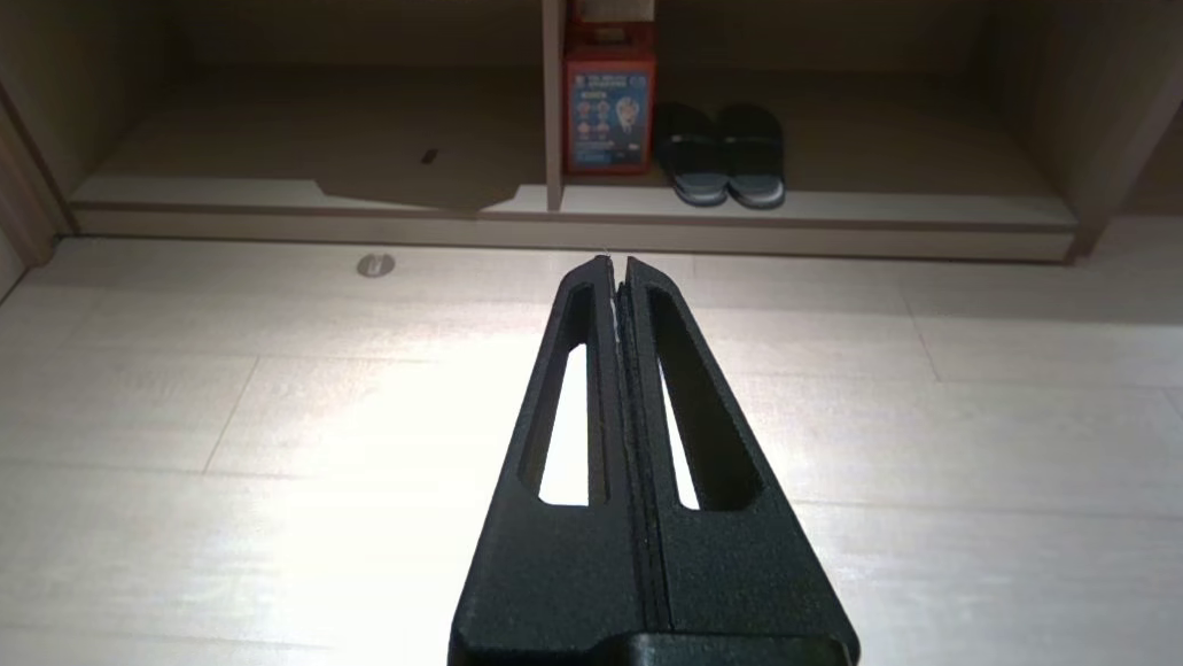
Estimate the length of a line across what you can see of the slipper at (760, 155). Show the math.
True span ~ 10.4 cm
Edge pixels: (722, 161), (783, 152)
Span in pixels = sqrt((783 - 722)**2 + (161 - 152)**2) = 62 px
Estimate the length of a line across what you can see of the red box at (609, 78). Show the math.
True span ~ 23.2 cm
Edge pixels: (608, 174), (611, 24)
Span in pixels = sqrt((611 - 608)**2 + (174 - 24)**2) = 150 px
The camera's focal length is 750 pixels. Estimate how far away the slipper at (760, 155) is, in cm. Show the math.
Distance = focal length * true span / span in pixels = 750 * 10.4 / 62 = 125.8 cm
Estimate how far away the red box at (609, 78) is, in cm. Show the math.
Distance = focal length * true span / span in pixels = 750 * 23.2 / 150 = 116.0 cm
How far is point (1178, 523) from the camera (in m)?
0.829
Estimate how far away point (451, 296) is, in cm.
112.1
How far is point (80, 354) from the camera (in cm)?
104.8
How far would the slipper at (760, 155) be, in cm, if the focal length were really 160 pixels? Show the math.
Distance = focal length * true span / span in pixels = 160 * 10.4 / 62 = 26.8 cm
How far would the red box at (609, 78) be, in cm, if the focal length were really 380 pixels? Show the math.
Distance = focal length * true span / span in pixels = 380 * 23.2 / 150 = 58.8 cm
